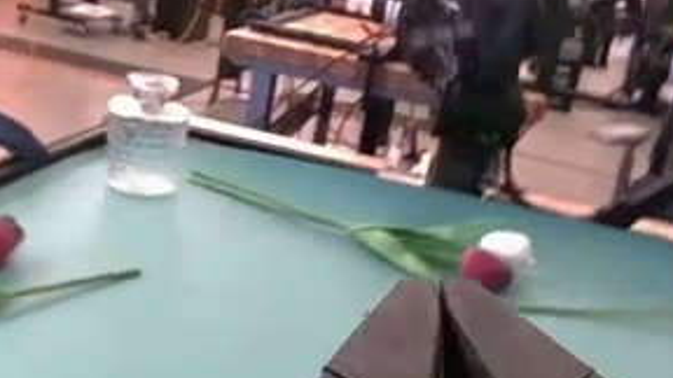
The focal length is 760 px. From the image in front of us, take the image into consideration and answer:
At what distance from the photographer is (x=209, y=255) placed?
0.579 m

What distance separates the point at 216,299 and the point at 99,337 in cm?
8.9

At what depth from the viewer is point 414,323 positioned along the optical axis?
0.282 feet

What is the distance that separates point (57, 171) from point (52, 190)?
0.155 ft

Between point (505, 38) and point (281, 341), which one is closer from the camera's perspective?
point (281, 341)

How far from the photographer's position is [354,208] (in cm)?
71.2

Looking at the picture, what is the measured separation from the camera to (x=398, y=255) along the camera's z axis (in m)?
0.619

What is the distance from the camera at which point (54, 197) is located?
2.085ft

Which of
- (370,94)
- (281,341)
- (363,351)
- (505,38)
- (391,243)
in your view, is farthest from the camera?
(370,94)

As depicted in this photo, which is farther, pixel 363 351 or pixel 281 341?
pixel 281 341

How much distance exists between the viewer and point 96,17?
5.234 metres

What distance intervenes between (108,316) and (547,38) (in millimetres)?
358

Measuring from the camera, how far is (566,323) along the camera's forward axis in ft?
1.868

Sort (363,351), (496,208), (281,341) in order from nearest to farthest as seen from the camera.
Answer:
(363,351) → (281,341) → (496,208)

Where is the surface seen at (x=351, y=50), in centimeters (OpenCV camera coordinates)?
(3.9, -34.3, 186.6)

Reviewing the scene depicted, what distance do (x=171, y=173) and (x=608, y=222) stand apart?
436 mm

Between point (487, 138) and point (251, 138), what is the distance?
27.0 centimetres

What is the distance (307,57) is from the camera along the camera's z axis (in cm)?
180.7

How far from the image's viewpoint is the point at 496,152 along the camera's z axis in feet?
2.473

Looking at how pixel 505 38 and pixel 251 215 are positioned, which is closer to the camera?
pixel 505 38

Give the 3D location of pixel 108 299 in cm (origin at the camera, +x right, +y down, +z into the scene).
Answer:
(-14.6, 7.1, 49.4)

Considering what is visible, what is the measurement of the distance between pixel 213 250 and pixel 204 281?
0.172ft

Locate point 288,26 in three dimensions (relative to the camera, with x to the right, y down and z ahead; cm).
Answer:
(-12.6, -43.6, 203.7)
